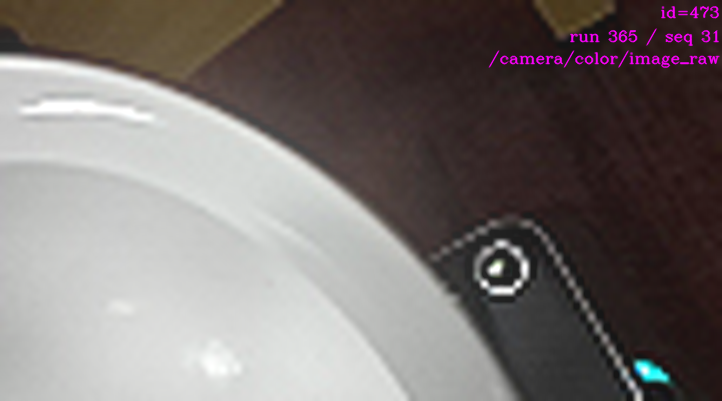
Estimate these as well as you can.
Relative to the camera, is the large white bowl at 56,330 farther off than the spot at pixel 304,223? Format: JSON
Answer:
{"result": true}
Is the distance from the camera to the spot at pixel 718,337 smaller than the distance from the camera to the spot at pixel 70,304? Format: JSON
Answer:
{"result": false}
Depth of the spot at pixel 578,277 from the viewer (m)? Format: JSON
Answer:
{"result_m": 0.591}
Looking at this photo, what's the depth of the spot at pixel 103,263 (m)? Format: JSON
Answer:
{"result_m": 0.171}
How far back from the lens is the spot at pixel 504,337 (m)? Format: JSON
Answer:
{"result_m": 0.607}
